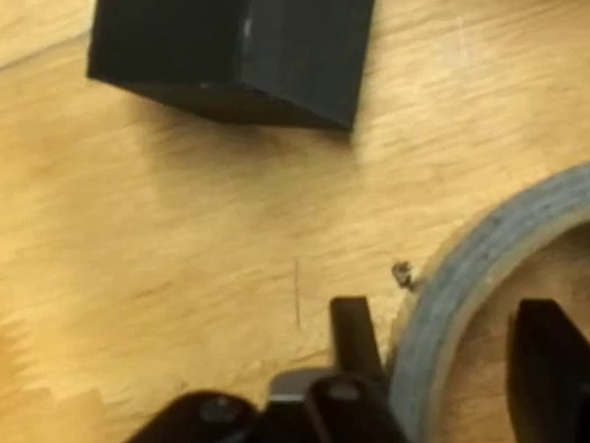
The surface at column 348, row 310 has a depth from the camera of 15.9 centimeters.
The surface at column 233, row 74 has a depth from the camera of 13.9 centimeters.
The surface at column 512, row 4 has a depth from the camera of 18.5 centimeters.
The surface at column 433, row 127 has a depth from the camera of 18.6 centimeters.
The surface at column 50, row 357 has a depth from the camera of 19.3 centimeters.
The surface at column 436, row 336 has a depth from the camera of 14.9 centimeters.
